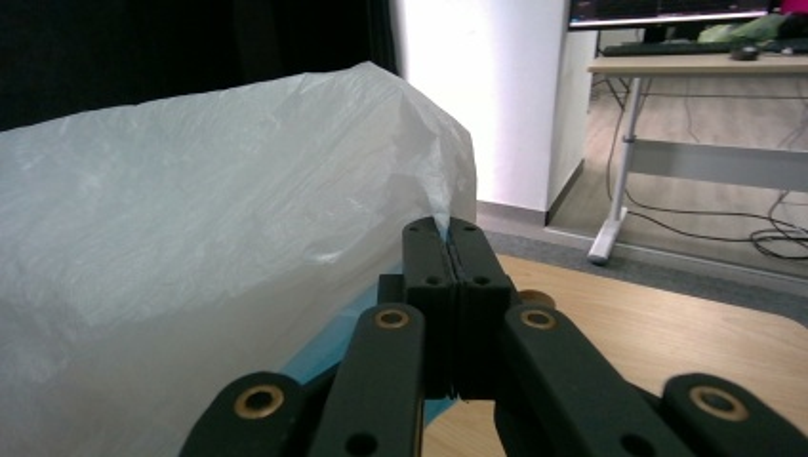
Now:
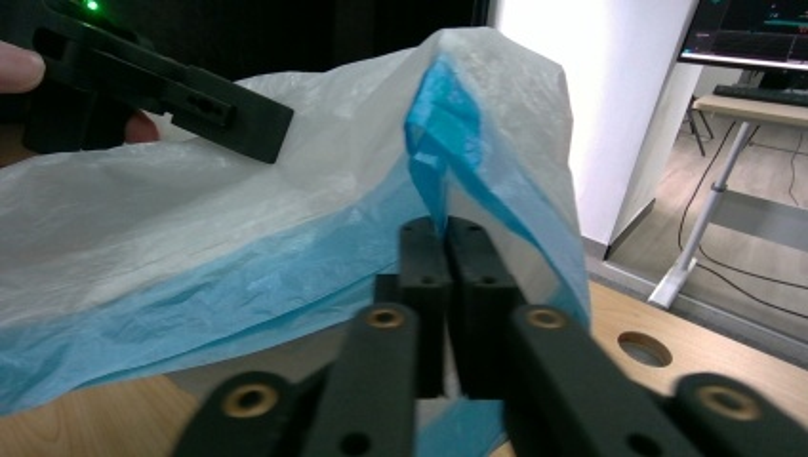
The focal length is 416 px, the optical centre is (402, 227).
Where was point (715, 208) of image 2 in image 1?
[630, 158]
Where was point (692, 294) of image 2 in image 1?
[627, 240]
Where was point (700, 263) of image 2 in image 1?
[631, 210]
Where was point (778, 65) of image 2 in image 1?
[652, 21]
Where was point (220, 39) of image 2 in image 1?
[120, 86]
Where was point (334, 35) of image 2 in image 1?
[240, 61]
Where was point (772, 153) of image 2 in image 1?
[677, 98]
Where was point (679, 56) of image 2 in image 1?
[568, 26]
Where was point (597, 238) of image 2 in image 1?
[534, 207]
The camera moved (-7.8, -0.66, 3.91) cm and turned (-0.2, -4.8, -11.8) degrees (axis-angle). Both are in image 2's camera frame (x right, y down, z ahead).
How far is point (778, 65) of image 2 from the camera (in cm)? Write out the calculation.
In image 1: (652, 21)
Lens distortion: small
With the camera's turn undone = (652, 21) rotated by (0.2, 4.8, 11.8) degrees = (743, 69)
Parallax in x = 743 - 778 = -35 px
Pixels from centre = 743 - 402 = 341 px
Depth = (focal length × move right - pixels from centre × move ahead) / parallax = (416 × (-7.8) - 341 × 3.91) / (-35) = (-3244.8 - 1333.31) / (-35) = -4578.11 / (-35) = 130.8 cm
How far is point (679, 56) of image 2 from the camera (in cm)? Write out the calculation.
In image 1: (568, 26)
Lens distortion: small
With the camera's turn undone = (568, 26) rotated by (0.2, 4.8, 11.8) degrees = (650, 59)
Parallax in x = 650 - 679 = -29 px
Pixels from centre = 650 - 402 = 248 px
Depth = (focal length × move right - pixels from centre × move ahead) / parallax = (416 × (-7.8) - 248 × 3.91) / (-29) = (-3244.8 - 969.68) / (-29) = -4214.48 / (-29) = 145.3 cm
